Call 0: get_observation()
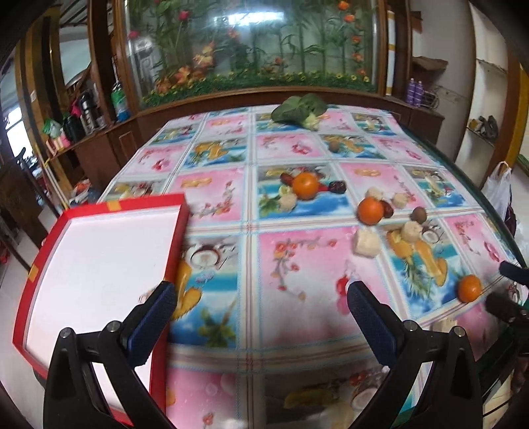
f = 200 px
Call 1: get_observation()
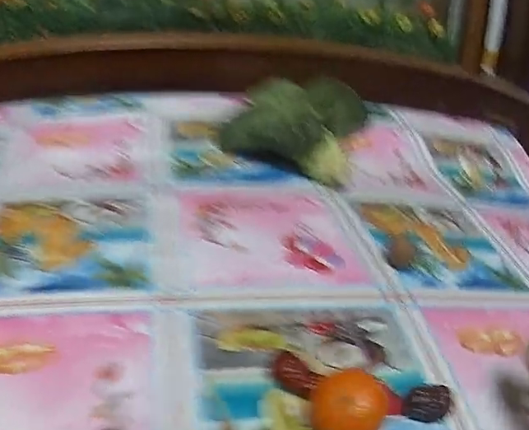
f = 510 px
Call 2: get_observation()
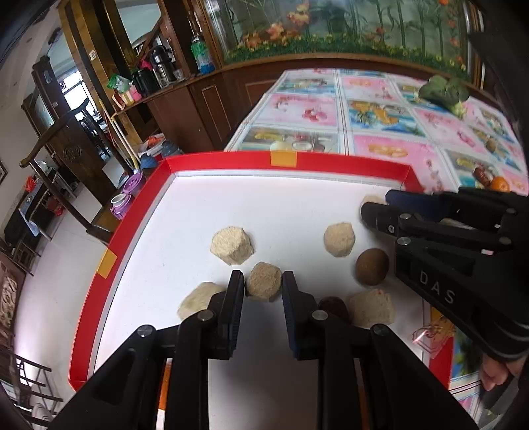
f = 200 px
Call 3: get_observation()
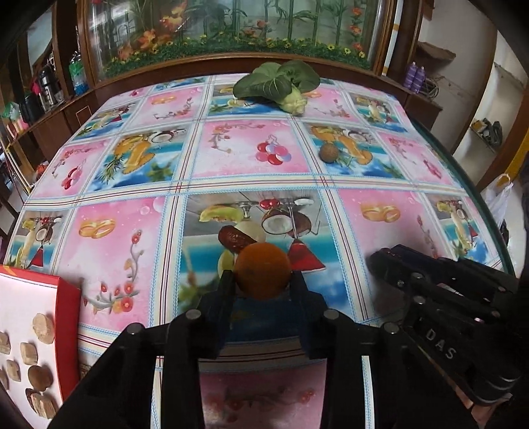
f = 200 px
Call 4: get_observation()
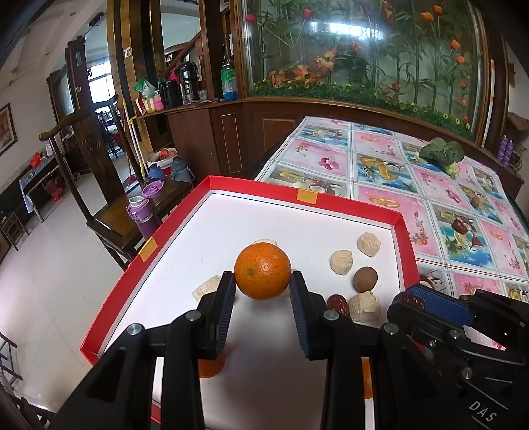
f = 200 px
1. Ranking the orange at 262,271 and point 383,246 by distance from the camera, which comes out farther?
Point 383,246
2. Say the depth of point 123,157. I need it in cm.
267.5 cm
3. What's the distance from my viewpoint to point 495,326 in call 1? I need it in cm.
30.3 cm
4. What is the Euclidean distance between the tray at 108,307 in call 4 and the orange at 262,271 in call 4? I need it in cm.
14.1 cm
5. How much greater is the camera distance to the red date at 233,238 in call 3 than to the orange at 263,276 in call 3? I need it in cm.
4.1 cm
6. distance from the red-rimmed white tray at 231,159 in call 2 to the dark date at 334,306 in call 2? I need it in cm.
15.5 cm
